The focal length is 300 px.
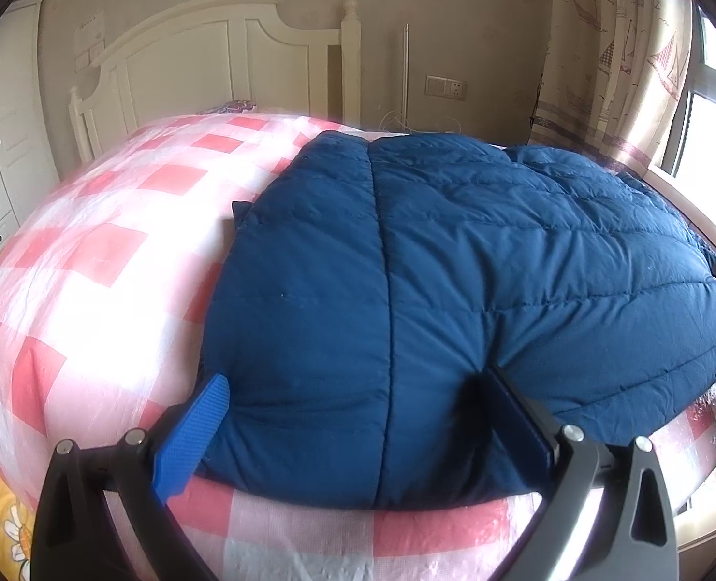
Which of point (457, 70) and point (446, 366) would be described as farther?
point (457, 70)

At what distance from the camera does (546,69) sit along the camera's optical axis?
2.109 ft

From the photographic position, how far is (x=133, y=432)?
62 millimetres

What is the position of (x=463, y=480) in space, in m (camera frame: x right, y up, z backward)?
(0.039, -0.069, -0.088)

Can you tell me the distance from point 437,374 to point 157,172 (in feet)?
1.02

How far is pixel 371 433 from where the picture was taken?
0.10 meters

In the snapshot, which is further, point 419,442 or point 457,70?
point 457,70

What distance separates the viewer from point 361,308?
11.7 cm

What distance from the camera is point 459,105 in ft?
3.33

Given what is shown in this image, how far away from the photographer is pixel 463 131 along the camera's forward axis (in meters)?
1.09

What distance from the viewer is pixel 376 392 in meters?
0.10

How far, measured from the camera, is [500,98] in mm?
970

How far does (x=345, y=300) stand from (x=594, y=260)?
0.12 meters

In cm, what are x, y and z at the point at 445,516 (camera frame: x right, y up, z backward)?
(3.4, -8.7, -8.7)

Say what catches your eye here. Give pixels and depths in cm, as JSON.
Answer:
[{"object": "puffy navy quilted jacket", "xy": [451, 262], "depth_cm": 12.9}]

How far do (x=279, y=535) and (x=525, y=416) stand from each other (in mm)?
99

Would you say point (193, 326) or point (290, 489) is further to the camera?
point (193, 326)

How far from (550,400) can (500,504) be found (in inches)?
1.88
